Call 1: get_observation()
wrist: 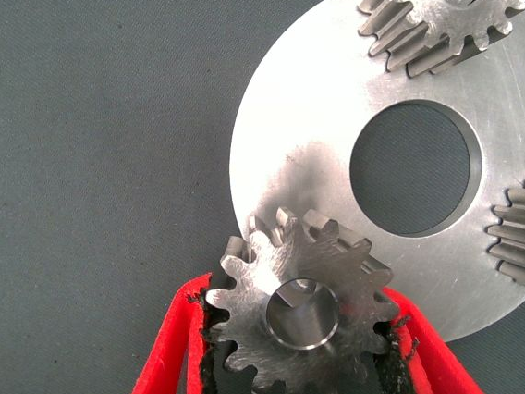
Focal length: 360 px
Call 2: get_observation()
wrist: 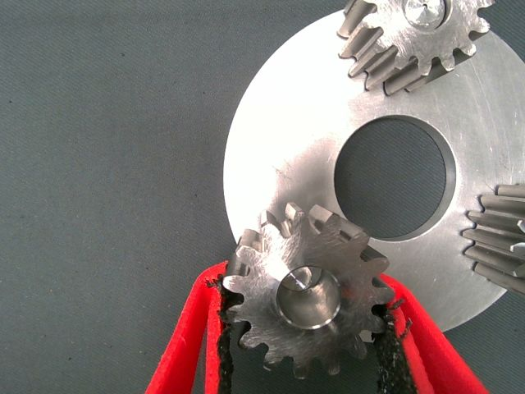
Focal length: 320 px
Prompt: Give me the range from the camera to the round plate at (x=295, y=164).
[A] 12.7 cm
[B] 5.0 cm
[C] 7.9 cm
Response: A

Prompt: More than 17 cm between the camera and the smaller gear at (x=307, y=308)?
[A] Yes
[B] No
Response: B

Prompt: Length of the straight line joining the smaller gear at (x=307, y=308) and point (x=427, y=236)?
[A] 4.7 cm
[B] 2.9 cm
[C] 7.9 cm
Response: C

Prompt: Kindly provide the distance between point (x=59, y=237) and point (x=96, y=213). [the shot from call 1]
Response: 1.7 cm

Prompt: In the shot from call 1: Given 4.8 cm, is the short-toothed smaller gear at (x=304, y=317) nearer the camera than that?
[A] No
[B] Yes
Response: A

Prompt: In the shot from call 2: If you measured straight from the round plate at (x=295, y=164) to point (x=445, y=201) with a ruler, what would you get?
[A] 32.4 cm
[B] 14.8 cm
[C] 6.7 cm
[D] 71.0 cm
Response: C

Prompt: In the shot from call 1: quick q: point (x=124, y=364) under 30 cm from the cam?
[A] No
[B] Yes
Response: B

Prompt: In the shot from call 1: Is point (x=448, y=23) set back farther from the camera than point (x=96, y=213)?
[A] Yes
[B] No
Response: B

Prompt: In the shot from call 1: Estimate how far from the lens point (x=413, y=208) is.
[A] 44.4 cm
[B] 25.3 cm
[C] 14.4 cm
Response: C

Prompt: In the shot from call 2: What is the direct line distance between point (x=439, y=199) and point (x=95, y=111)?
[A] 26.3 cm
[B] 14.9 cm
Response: B

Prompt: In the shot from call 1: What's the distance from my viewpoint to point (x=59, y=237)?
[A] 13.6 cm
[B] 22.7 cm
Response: A

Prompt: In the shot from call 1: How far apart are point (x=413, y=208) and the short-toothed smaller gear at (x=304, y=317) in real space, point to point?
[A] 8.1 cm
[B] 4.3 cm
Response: A

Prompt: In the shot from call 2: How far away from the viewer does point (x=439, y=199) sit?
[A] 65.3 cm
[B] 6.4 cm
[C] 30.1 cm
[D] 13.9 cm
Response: D

